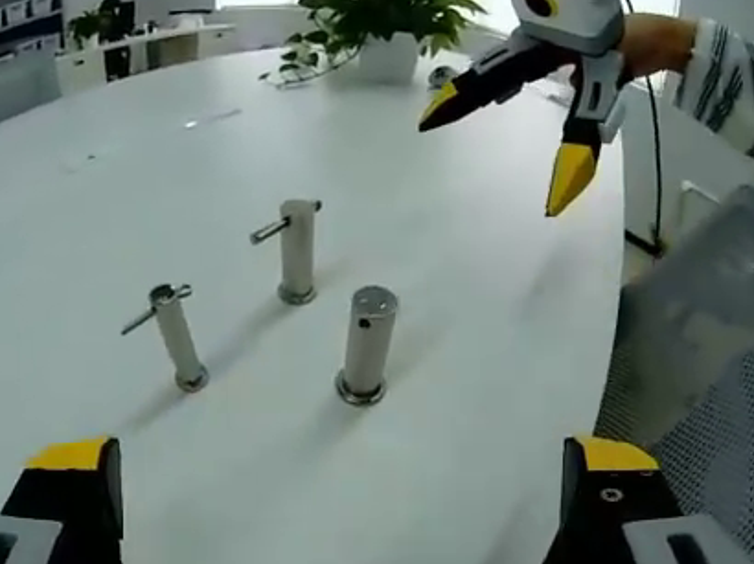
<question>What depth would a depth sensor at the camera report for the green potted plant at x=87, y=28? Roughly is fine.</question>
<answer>2.12 m</answer>
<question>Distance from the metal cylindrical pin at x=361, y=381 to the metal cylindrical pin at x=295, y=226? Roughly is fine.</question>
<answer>0.09 m</answer>
